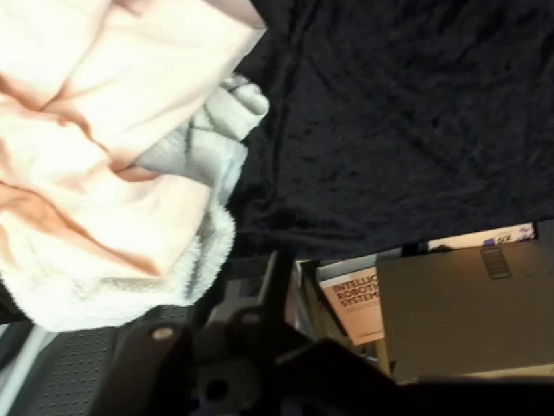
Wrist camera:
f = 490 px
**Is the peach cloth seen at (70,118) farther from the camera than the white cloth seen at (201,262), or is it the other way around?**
white cloth

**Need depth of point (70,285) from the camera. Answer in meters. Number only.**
0.371

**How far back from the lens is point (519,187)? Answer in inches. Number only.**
16.0

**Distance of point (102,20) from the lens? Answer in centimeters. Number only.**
26.5

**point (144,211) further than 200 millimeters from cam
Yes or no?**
yes

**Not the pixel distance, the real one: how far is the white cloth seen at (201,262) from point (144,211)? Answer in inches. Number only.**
2.6

